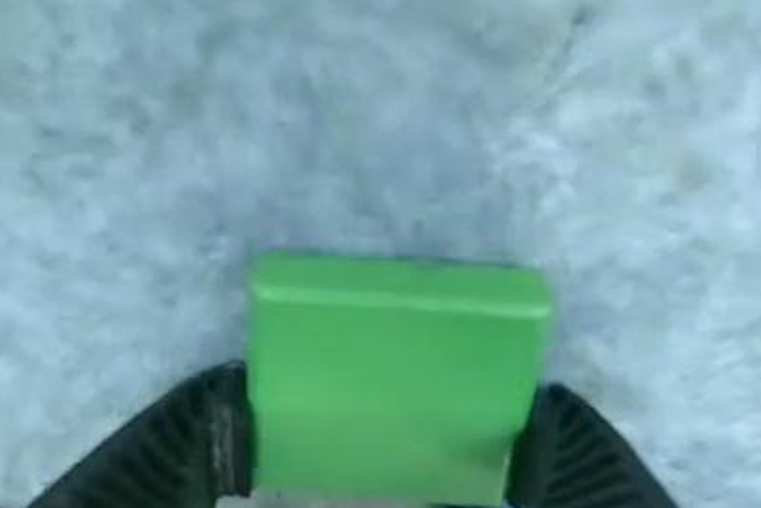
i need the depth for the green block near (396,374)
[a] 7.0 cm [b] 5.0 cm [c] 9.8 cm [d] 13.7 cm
[c] 9.8 cm
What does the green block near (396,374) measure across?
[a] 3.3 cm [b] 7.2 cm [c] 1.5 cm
[a] 3.3 cm
